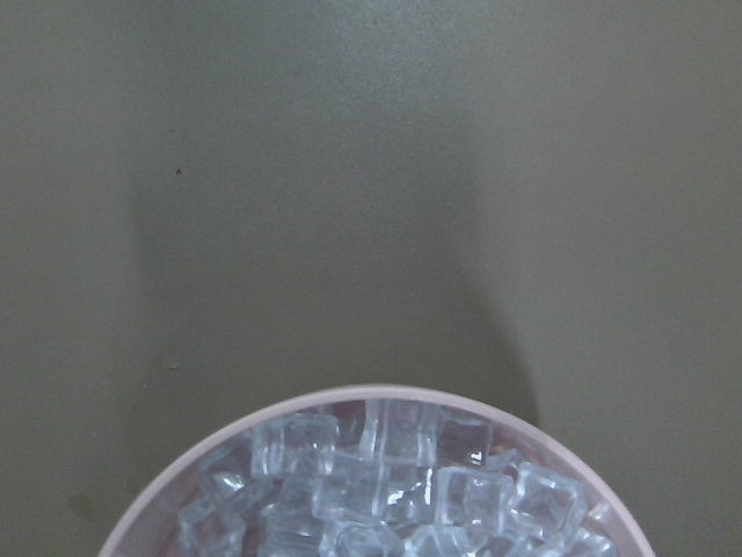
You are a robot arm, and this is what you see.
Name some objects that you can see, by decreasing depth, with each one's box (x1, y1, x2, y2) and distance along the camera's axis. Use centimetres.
1. clear ice cube: [179, 499, 246, 557]; 21.1 cm
2. clear ice cube: [259, 478, 323, 557]; 20.7 cm
3. clear ice cube: [436, 466, 514, 534]; 20.5 cm
4. clear ice cube: [383, 465, 435, 530]; 20.4 cm
5. clear ice cube: [485, 449, 526, 479]; 20.4 cm
6. clear ice cube: [437, 408, 493, 466]; 20.3 cm
7. clear ice cube: [313, 451, 386, 520]; 20.0 cm
8. clear ice cube: [510, 462, 587, 545]; 19.6 cm
9. clear ice cube: [359, 399, 439, 466]; 19.4 cm
10. clear ice cube: [198, 434, 275, 518]; 19.2 cm
11. pink bowl: [99, 385, 655, 557]; 18.7 cm
12. clear ice cube: [252, 413, 339, 478]; 18.6 cm
13. clear ice cube: [321, 400, 365, 447]; 18.6 cm

